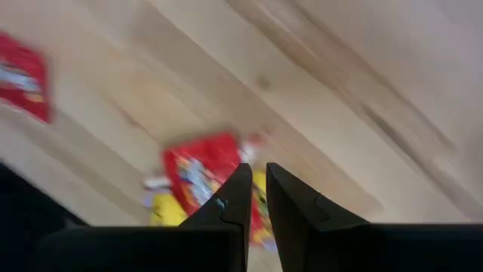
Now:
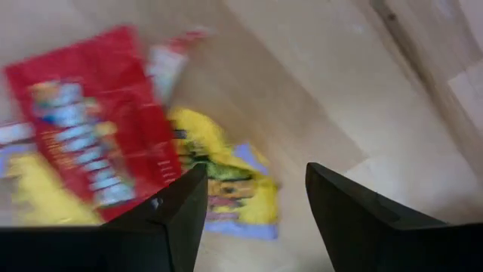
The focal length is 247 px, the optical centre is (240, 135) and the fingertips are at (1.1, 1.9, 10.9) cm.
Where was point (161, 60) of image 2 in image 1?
[247, 148]
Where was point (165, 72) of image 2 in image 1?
[249, 155]
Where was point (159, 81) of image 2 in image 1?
[245, 160]
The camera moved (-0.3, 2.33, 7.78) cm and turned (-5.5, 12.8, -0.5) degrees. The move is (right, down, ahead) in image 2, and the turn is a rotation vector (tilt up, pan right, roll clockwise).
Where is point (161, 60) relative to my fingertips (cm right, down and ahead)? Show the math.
In image 1: (247, 148)
Lens distortion: small
Without the rotation = (247, 148) rotated by (5.5, -12.8, 0.5) degrees = (191, 124)
Parallax in y = 124 - 60 = 64 px
Pixels from centre = 124 - 135 = -11 px
Depth = (focal length × move down - pixels from centre × move ahead) / parallax = (247 × 2.33 - (-11) × 7.78) / 64 = (575.51 - (-85.58)) / 64 = 661.09 / 64 = 10.3 cm
Right of the camera = (x - centre x) × depth / focal length = (161 - 240) × 10.3 / 247 = -3.3 cm
Down from the camera = (y - centre y) × depth / focal length = (60 - 135) × 10.3 / 247 = -3.1 cm
From the fingertips = (right, down, depth) - fingertips = (-3.3, -3.1, 10.3) - (1.1, 1.9, 10.9) = (-4.4, -5.0, -0.6) cm
Between the fingers? no
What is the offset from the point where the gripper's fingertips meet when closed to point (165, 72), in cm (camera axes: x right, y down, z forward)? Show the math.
In image 1: (249, 155)
Lens distortion: small
Without the rotation = (249, 155) rotated by (5.5, -12.8, 0.5) degrees = (193, 131)
Parallax in y = 131 - 72 = 59 px
Pixels from centre = 131 - 135 = -4 px
Depth = (focal length × move down - pixels from centre × move ahead) / parallax = (247 × 2.33 - (-4) × 7.78) / 59 = (575.51 - (-31.12)) / 59 = 606.63 / 59 = 10.3 cm
Right of the camera = (x - centre x) × depth / focal length = (165 - 240) × 10.3 / 247 = -3.1 cm
Down from the camera = (y - centre y) × depth / focal length = (72 - 135) × 10.3 / 247 = -2.6 cm
From the fingertips = (right, down, depth) - fingertips = (-3.1, -2.6, 10.3) - (1.1, 1.9, 10.9) = (-4.2, -4.5, -0.6) cm
Between the fingers? no
